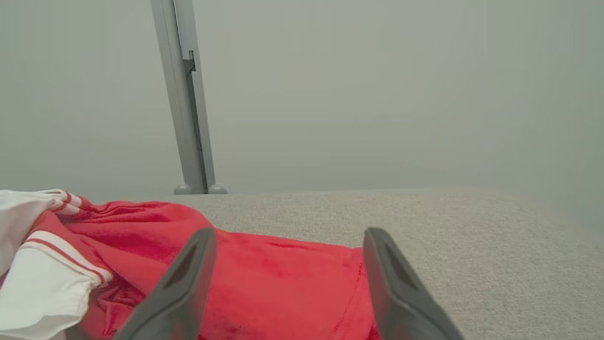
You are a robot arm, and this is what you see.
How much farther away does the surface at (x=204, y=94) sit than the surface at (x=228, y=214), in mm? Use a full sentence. Measured from the camera, the surface at (x=204, y=94) sits behind the surface at (x=228, y=214) by 306 mm.
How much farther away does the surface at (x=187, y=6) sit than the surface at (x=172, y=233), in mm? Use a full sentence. Measured from the camera, the surface at (x=187, y=6) sits behind the surface at (x=172, y=233) by 363 mm.
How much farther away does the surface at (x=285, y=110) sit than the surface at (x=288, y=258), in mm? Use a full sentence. Measured from the camera, the surface at (x=285, y=110) sits behind the surface at (x=288, y=258) by 424 mm.
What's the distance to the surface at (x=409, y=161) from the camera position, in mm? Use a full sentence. The z-distance from the camera to the surface at (x=409, y=161) is 744 mm.
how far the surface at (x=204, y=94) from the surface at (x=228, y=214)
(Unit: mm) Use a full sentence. The segment joining the surface at (x=204, y=94) and the surface at (x=228, y=214) has a length of 374 mm.
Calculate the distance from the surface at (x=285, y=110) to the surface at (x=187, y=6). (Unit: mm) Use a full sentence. In the real scene, the surface at (x=285, y=110) and the surface at (x=187, y=6) are separated by 242 mm, point to point.
